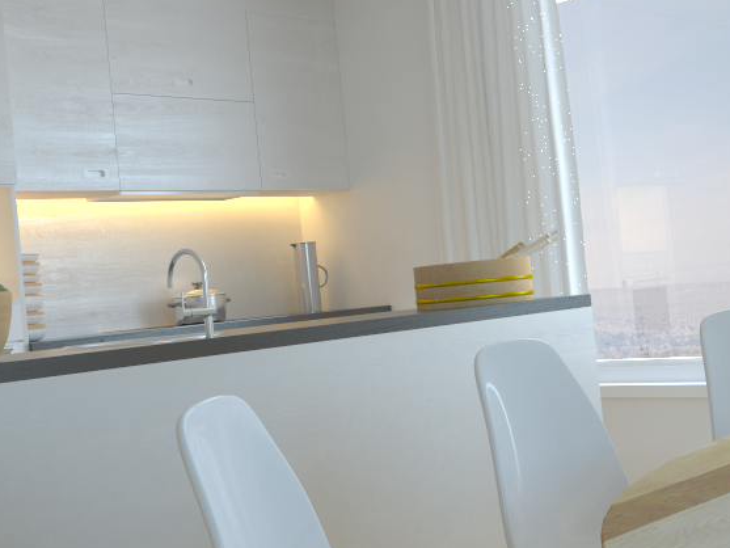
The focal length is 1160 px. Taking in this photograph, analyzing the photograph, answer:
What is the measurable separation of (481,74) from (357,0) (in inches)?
36.8

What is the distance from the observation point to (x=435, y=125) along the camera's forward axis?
5.38m

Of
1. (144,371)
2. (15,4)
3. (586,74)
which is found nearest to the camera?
(144,371)

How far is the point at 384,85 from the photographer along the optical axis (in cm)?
569

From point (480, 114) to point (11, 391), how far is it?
10.9 ft

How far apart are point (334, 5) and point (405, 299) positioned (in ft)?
5.07

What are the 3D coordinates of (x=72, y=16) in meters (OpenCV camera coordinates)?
(-1.21, -1.07, 4.76)

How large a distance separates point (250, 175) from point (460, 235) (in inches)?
39.9

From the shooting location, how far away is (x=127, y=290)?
17.5ft

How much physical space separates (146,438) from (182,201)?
309cm

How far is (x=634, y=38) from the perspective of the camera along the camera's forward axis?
485cm

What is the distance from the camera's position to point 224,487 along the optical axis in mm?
1484

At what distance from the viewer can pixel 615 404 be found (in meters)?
4.90

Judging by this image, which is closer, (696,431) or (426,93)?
(696,431)

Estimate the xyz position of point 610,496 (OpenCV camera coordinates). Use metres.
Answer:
(0.48, 0.44, 2.33)

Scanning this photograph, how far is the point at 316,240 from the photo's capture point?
6074 millimetres

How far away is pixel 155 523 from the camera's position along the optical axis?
247 cm

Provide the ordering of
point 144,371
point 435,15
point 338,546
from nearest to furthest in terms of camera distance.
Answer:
point 144,371
point 338,546
point 435,15

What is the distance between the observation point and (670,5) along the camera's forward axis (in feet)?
15.5

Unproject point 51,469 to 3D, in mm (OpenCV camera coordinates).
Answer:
(-629, 393, 2301)

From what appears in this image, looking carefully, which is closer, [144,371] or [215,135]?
[144,371]

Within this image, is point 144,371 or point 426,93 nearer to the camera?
point 144,371

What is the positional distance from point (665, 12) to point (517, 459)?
3070mm
